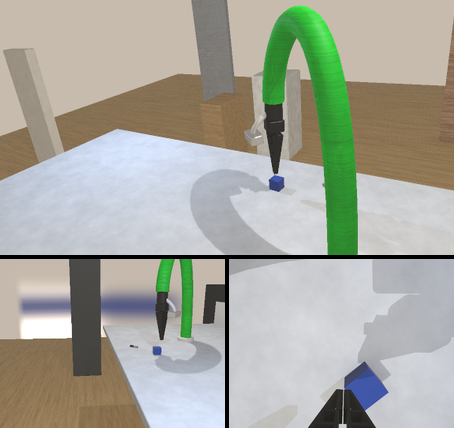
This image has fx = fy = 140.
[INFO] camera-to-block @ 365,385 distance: 14.1 cm.
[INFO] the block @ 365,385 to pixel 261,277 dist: 17.0 cm.
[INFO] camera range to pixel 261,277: 16.5 cm.
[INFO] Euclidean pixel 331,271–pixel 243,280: 10.3 cm.
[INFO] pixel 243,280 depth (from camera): 16.7 cm.
